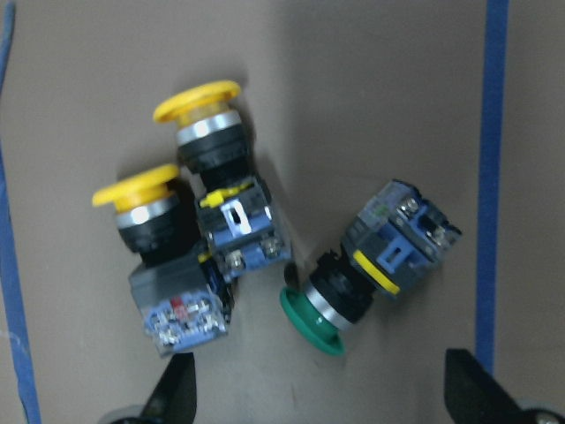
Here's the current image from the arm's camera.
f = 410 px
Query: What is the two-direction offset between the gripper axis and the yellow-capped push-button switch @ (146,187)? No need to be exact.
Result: 7 cm left, 7 cm up.
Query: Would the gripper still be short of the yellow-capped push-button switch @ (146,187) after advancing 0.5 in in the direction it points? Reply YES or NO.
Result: YES.
